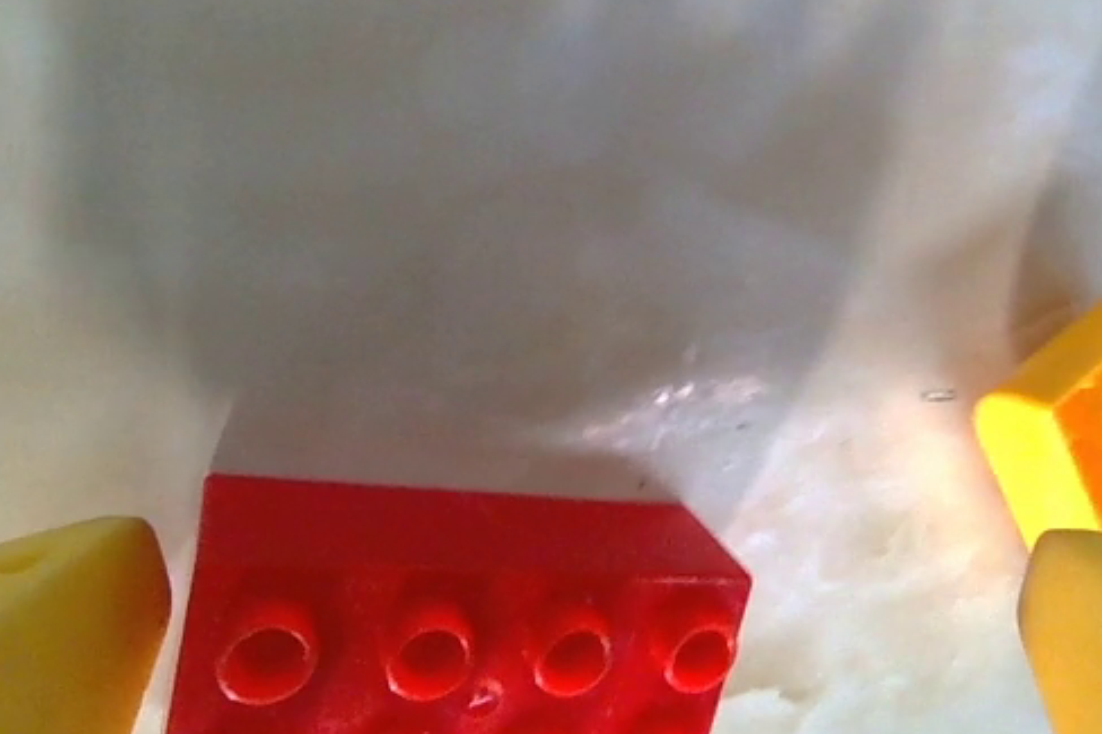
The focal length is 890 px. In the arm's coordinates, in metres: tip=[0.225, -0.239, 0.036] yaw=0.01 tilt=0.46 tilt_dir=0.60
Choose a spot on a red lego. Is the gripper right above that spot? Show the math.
Red lego: at (468, 633)
Where the gripper would land: (563, 531)
Offset right in the picture: about -0.013 m
Offset up in the picture: about -0.006 m
Picture right, in the arm's axes = (cos(yaw), sin(yaw)) = (cos(0.01), sin(0.01)) = (1.000, 0.010)
Picture up, in the arm's axes = (-sin(yaw), cos(yaw)) = (-0.010, 1.000)
Move = offset right * picture right + offset up * picture up = -0.013 * (1.000, 0.010) + (-0.006) * (-0.010, 1.000) = (-0.013, -0.006) m
Goal = tip + move = (0.225, -0.239) + (-0.013, -0.006) = (0.212, -0.245) m
Distance to move = sqrt((-0.013)^2 + (-0.006)^2) = 0.014 m
Lined up (within 0.02 m)? 0.014 < 0.02, so yes
